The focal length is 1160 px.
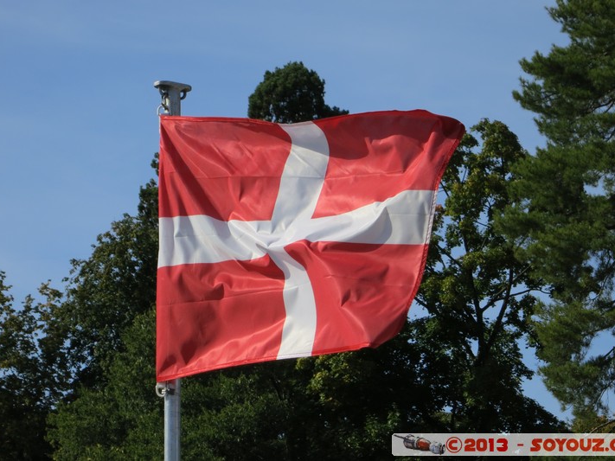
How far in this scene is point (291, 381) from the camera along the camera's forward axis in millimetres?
35095

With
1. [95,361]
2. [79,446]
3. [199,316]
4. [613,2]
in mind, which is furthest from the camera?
[95,361]

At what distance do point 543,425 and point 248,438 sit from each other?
29.6 ft

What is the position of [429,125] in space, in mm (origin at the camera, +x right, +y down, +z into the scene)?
(1115, -957, 10622)

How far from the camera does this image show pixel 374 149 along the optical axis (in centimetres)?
1072

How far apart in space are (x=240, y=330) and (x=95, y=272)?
3197 cm

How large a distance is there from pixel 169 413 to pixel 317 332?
56.0 inches

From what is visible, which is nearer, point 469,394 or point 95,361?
point 469,394

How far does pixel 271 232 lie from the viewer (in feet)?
34.5

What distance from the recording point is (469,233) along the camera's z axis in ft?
115

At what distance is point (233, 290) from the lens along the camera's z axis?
10.2 metres

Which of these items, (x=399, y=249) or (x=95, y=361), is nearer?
(x=399, y=249)

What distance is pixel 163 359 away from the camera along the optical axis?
991 centimetres

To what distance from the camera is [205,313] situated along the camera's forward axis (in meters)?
10.1

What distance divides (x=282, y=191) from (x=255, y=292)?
105 centimetres

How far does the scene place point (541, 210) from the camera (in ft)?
87.1

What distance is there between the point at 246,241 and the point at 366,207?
113 centimetres

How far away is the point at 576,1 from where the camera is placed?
27.0 m

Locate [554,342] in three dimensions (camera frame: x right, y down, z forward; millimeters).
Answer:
(5153, 2342, 24190)

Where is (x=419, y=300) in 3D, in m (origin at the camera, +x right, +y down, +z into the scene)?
(3.43, 2.15, 35.71)

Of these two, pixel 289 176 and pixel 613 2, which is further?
pixel 613 2

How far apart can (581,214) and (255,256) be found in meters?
16.3

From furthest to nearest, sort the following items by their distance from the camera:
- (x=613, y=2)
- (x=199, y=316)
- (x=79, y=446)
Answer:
(x=79, y=446) → (x=613, y=2) → (x=199, y=316)
